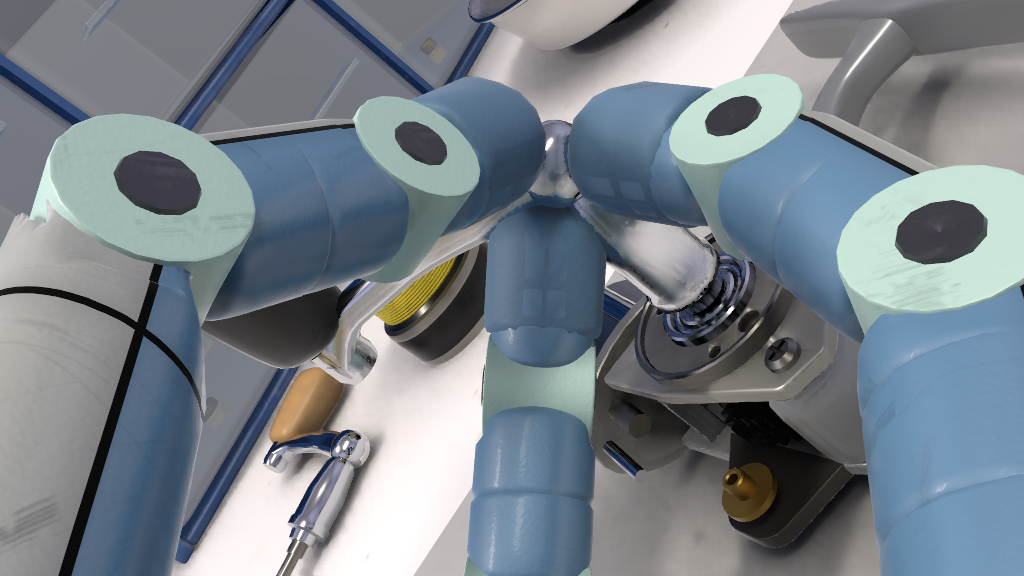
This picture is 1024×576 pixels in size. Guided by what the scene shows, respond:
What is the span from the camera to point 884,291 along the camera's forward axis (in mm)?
77

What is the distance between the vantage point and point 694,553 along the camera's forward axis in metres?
0.160

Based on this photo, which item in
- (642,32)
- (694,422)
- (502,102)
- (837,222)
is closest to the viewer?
(837,222)

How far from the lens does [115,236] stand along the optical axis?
0.244 ft

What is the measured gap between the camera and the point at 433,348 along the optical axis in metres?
0.294

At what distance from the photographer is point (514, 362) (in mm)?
134

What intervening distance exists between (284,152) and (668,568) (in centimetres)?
10.7

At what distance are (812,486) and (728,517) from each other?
1.6 cm

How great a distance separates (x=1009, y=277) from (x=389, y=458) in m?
0.234

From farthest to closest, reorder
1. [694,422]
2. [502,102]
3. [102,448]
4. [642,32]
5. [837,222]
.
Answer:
[642,32] > [694,422] > [502,102] > [837,222] > [102,448]

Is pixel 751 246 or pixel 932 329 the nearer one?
pixel 932 329

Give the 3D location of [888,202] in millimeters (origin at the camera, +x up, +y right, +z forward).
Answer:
(8, 34, 84)

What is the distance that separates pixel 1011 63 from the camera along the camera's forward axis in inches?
6.81

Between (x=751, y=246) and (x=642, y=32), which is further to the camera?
(x=642, y=32)

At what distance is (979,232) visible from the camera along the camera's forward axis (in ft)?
0.248

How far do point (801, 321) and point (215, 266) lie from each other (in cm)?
8.5

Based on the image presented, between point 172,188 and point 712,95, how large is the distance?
0.211 feet

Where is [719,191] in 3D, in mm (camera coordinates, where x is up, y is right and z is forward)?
(11, 23, 104)

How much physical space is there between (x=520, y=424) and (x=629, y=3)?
0.780ft

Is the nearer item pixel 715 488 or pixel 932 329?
pixel 932 329

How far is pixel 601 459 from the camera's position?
0.167 meters

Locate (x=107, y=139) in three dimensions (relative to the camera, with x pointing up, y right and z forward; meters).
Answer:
(0.013, -0.035, 0.080)

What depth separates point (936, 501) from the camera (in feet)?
0.204
